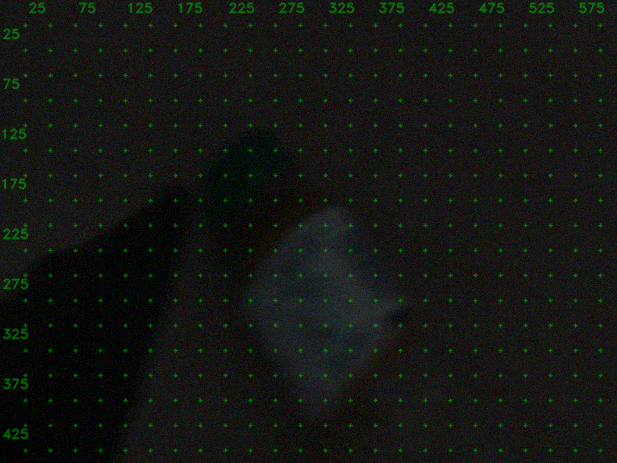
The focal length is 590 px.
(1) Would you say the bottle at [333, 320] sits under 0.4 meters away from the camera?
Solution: yes
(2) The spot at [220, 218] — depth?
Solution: 0.244 meters
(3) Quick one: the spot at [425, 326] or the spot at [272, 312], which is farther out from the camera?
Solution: the spot at [425, 326]
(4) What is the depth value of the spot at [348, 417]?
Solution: 0.220 meters
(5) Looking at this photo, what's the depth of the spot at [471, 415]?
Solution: 0.252 meters
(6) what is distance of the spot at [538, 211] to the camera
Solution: 0.305 meters
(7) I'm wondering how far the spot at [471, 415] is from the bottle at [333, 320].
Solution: 0.078 meters
